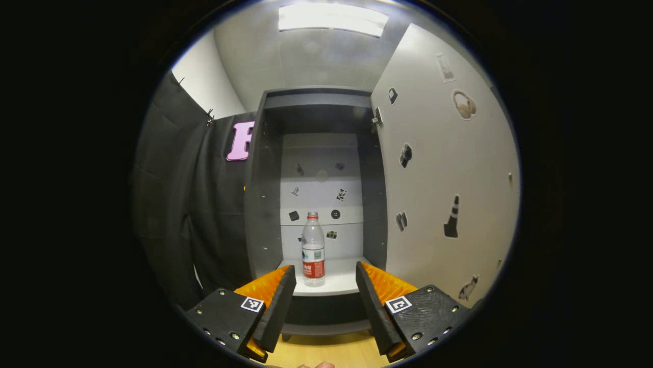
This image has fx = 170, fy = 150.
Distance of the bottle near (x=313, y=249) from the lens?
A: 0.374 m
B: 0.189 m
A: 0.374 m
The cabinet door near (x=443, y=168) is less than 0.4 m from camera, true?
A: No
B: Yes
B: Yes
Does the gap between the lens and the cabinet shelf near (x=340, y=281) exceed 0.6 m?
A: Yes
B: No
B: No
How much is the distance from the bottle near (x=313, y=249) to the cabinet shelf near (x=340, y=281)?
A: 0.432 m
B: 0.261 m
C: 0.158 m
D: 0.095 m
C: 0.158 m
